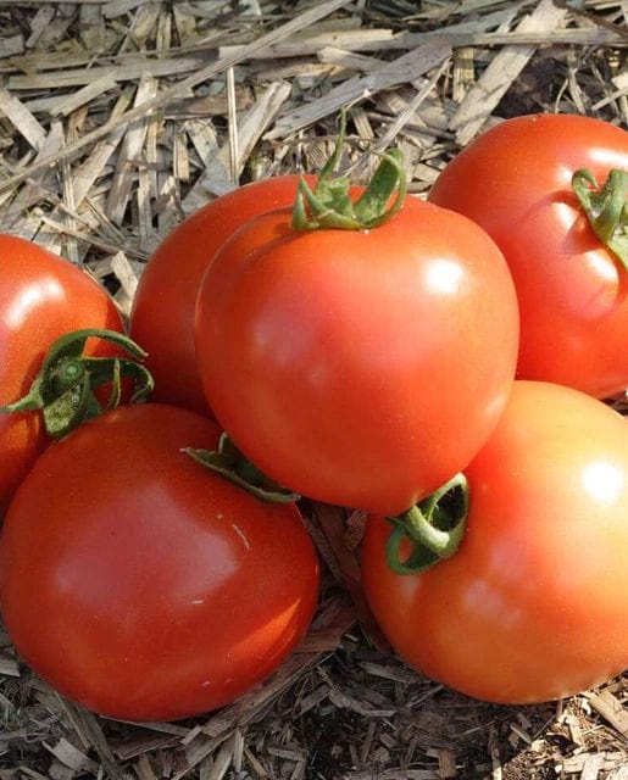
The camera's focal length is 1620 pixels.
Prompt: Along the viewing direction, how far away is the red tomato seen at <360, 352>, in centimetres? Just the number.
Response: 34.8

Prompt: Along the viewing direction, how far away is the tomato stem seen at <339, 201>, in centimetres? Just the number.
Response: 35.9

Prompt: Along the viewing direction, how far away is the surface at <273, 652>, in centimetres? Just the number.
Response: 41.3

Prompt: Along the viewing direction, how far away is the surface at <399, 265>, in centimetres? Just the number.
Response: 35.0

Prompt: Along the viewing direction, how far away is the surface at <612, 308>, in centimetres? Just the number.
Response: 42.2

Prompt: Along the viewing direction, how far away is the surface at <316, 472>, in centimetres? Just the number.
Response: 36.3

